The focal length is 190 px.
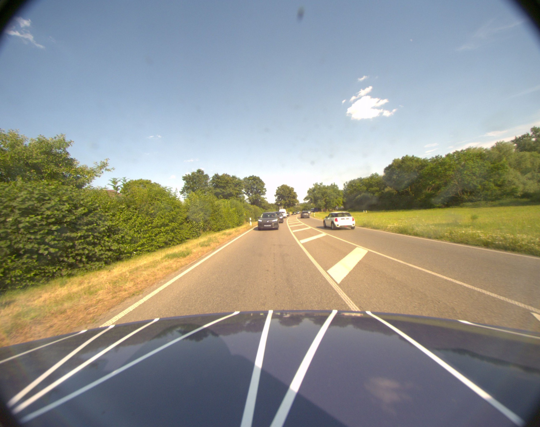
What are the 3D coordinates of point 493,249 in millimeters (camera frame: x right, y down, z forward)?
(8260, 1254, 7028)

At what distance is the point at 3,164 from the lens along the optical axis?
18.2 ft

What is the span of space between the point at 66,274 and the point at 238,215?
18.3 m

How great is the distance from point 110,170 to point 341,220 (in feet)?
44.0

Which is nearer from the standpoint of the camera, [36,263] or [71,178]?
[36,263]

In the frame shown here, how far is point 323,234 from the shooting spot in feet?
43.4

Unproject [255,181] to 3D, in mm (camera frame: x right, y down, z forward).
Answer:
(-6004, -13063, 73495)

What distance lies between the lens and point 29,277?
4537 mm

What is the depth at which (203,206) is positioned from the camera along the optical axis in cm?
1554

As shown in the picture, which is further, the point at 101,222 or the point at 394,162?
the point at 394,162

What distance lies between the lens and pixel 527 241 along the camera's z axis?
6327 mm

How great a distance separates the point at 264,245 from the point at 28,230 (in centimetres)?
766

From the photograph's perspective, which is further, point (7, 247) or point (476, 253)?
point (476, 253)

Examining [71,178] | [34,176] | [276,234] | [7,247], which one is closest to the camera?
[7,247]

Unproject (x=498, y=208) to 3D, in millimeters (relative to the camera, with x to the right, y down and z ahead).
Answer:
(36148, -1114, 30116)

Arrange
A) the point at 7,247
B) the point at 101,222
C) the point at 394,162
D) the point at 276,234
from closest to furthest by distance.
the point at 7,247, the point at 101,222, the point at 276,234, the point at 394,162

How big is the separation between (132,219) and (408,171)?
7332cm

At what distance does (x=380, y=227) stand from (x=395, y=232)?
1.80 m

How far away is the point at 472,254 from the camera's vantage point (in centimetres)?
671

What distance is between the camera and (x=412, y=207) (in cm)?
5855

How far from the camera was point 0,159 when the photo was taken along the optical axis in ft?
21.3

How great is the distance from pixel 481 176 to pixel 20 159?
7231cm

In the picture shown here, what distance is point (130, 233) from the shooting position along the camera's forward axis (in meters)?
7.39
